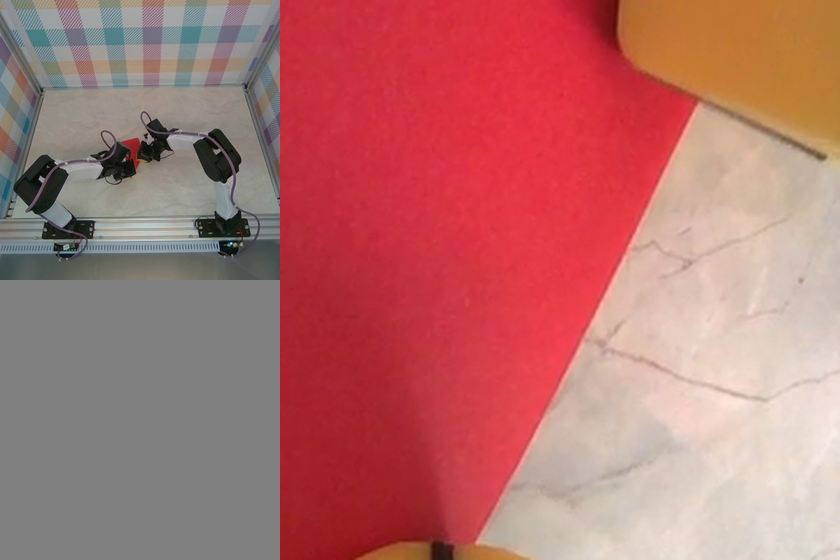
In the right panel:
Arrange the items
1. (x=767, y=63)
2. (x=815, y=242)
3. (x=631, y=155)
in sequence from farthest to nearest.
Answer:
1. (x=815, y=242)
2. (x=631, y=155)
3. (x=767, y=63)

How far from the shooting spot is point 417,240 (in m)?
0.083

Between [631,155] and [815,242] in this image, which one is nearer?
[631,155]

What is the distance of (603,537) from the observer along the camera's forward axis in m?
0.110

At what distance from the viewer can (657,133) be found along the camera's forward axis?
98mm

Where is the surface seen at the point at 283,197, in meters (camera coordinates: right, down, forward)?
(-0.023, -0.007, 0.074)

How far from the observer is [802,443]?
5.07 inches

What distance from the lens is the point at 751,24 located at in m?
0.075

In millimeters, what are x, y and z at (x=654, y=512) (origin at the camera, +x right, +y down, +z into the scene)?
(11, 28, 114)

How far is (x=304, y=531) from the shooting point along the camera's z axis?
0.272 feet

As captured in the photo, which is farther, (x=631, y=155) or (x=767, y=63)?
(x=631, y=155)

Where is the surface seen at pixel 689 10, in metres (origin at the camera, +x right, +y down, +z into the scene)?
(0.011, -0.024, 0.081)

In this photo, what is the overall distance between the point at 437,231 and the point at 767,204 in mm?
46

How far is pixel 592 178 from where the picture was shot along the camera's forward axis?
0.309ft

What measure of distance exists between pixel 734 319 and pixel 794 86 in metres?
0.047

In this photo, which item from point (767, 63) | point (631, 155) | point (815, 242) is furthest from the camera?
point (815, 242)

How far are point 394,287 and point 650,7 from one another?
35 mm

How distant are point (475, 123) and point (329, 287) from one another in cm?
2.0

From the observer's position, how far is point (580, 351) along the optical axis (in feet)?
0.328

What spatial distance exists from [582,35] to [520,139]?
0.040 ft

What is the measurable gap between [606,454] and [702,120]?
39 millimetres

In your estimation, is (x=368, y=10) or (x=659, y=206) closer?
(x=368, y=10)

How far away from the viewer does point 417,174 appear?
82 millimetres
